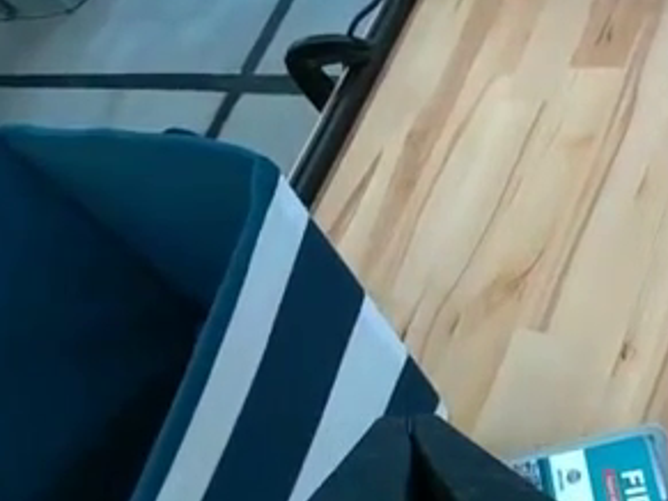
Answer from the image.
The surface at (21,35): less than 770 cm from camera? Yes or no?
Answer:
yes
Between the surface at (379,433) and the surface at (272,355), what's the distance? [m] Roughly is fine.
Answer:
0.20 m
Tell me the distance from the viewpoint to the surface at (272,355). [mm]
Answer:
293 mm
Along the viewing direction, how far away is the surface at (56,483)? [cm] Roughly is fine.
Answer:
50 cm
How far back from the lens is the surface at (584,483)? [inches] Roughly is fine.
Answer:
15 in
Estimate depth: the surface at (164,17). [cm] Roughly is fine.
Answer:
283 cm
